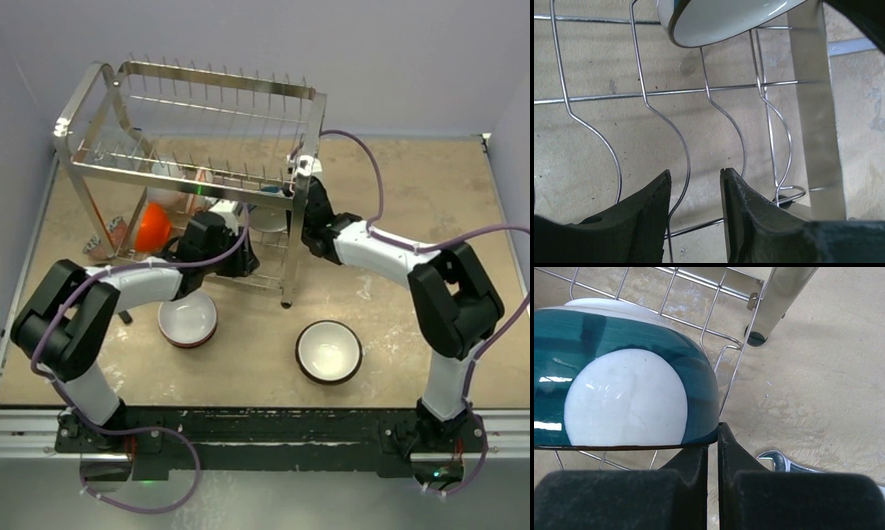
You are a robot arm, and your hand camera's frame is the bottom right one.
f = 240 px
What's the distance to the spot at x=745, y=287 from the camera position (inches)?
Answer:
7.2 in.
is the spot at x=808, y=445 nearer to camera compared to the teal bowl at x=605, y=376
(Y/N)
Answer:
N.
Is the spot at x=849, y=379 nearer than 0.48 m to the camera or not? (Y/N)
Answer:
Y.
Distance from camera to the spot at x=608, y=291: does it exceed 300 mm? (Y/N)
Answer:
N.
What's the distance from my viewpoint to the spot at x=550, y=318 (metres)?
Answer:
0.093 m.
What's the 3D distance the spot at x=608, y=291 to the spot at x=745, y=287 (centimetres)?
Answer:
14.3 cm.
